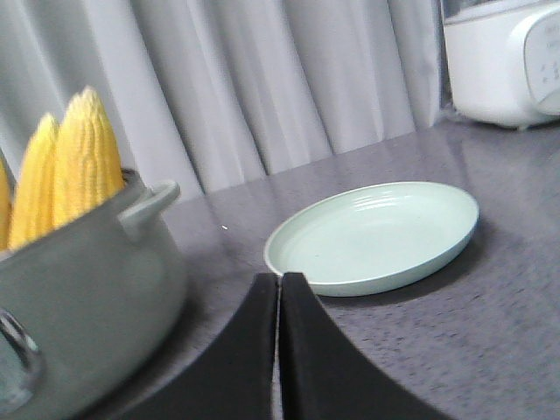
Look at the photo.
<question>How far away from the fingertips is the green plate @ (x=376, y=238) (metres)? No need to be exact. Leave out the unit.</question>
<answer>0.32</answer>
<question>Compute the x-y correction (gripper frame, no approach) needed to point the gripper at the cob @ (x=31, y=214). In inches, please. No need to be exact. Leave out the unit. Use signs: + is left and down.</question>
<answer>9, 4</answer>
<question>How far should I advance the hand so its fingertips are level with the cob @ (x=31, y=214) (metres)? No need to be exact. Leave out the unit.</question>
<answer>0.29</answer>
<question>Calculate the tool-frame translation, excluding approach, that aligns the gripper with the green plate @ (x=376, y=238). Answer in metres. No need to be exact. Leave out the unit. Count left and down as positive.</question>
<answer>-0.10, 0.12</answer>
